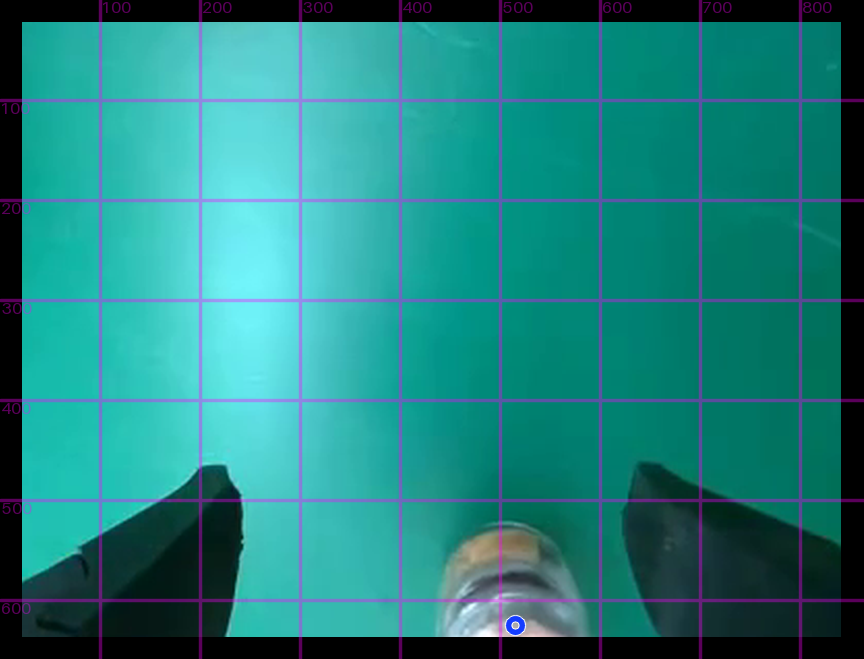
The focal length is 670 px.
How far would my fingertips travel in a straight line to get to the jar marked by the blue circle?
8.0 cm from the fingertips.

